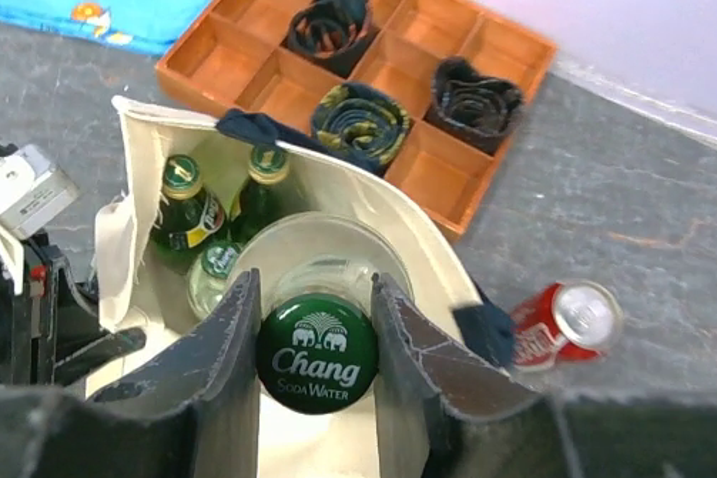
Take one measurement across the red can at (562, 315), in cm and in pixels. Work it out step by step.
True size ≈ 5.9 cm
Opposite edges: (555, 283), (572, 358)
Apparent size = √((572 − 555)² + (358 − 283)²) = 77 px
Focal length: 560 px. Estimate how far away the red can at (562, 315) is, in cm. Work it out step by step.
Depth = focal length × true size ÷ apparent size = 560 × 5.9 ÷ 77 = 42.9 cm
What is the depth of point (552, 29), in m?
0.616
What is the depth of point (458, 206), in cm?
56.7
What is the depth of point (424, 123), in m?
0.554
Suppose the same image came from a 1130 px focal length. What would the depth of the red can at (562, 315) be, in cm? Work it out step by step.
Depth = focal length × true size ÷ apparent size = 1130 × 5.9 ÷ 77 = 86.6 cm
